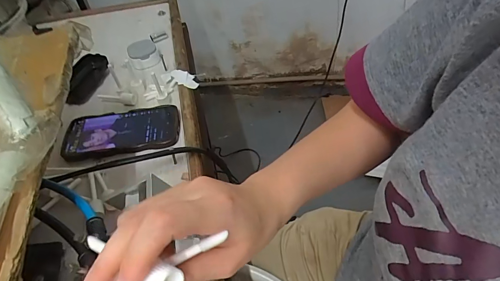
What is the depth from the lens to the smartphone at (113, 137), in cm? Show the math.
Edge pixels: (62, 141), (180, 124)
Real span across the line of sight ≈ 18.0 cm
Span in the image = √((180 − 62)² + (141 − 124)²) = 119 px
Focal length ≈ 320 px
Depth = focal length × real span / span in the image = 320 × 18.0 / 119 = 48.4 cm
